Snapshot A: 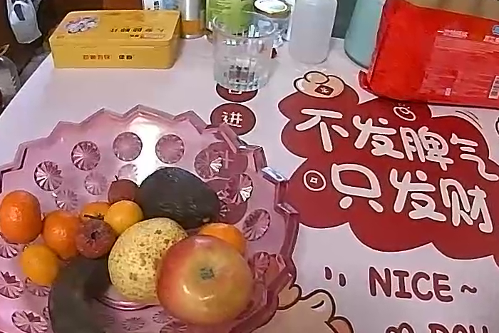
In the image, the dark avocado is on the left.
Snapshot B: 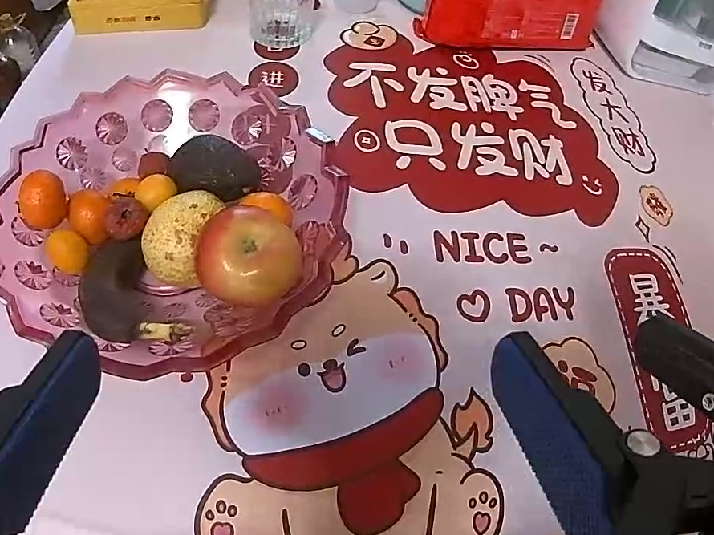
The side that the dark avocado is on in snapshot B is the left.
